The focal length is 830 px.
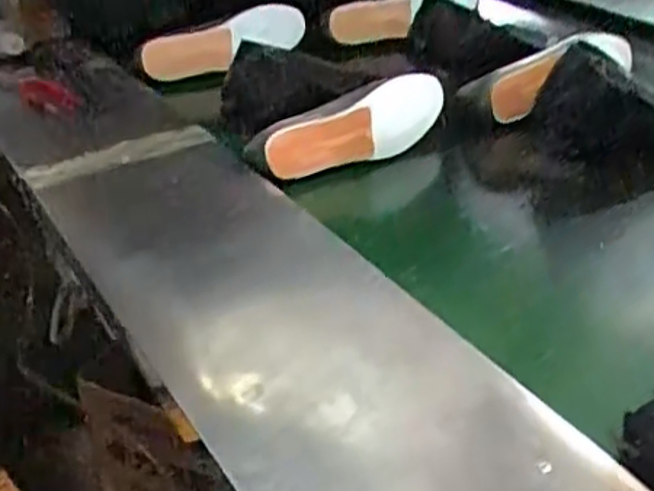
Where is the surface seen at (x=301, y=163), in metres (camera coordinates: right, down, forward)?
(-0.030, -0.097, 0.985)

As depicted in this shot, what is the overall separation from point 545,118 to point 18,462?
38.77 inches

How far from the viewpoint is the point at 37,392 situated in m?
1.360

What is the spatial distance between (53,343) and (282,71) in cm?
58.4

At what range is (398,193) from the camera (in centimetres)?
108.9

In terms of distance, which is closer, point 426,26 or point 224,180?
point 224,180

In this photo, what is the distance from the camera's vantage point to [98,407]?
131.0cm

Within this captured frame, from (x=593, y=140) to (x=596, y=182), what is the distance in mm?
56

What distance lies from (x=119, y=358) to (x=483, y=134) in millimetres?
636

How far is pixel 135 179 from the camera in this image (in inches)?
39.50

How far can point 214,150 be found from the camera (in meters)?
1.023

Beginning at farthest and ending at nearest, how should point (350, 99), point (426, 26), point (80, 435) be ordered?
point (426, 26)
point (80, 435)
point (350, 99)

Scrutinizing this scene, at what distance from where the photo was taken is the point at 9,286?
1.321 m

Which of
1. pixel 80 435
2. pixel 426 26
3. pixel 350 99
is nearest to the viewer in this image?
pixel 350 99

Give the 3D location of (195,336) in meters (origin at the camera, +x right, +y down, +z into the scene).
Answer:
(-0.228, 0.157, 1.439)

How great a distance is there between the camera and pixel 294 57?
1.400m

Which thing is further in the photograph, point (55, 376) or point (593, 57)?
point (55, 376)

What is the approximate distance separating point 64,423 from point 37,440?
0.058 meters

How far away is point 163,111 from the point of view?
133.3 centimetres

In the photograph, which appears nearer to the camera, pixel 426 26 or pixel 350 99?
pixel 350 99

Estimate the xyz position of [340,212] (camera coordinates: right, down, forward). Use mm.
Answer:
(18, -42, 1073)

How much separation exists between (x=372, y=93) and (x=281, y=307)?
1.735 feet

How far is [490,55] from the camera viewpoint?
1470 millimetres
